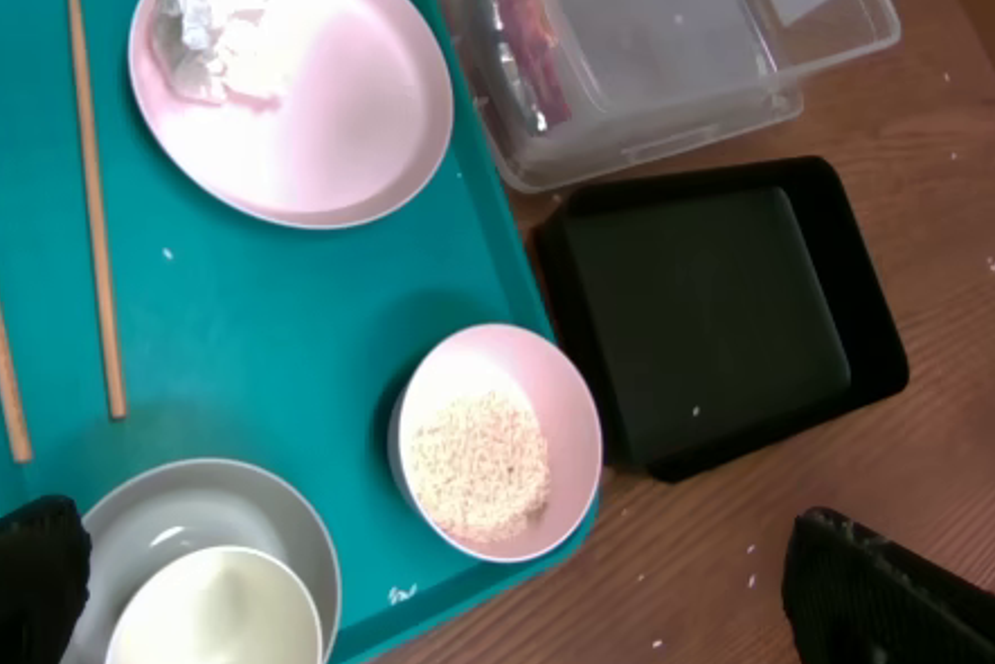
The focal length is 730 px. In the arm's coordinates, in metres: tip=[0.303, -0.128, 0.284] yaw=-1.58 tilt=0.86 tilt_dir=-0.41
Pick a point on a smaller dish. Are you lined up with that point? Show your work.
Smaller dish: pixel (494, 361)
Going straight down, the gripper lands at: (183, 517)
Gap right in the image: about 0.158 m
Gap up in the image: about 0.087 m
Image right, in the arm's axes = (cos(yaw), sin(yaw)) = (cos(-1.58), sin(-1.58)) = (-0.009, -1.000)
Image up, in the arm's axes = (-sin(yaw), cos(yaw)) = (1.000, -0.009)
Move = gap right * image right + gap up * image up = 0.158 * (-0.009, -1.000) + 0.087 * (1.000, -0.009) = (0.086, -0.159) m
Goal = tip + move = (0.303, -0.128) + (0.086, -0.159) = (0.389, -0.287) m
Length of the move = sqrt(0.086^2 + (-0.159)^2) = 0.181 m
Lined up (within 0.02 m)? 0.181 >= 0.02, so no
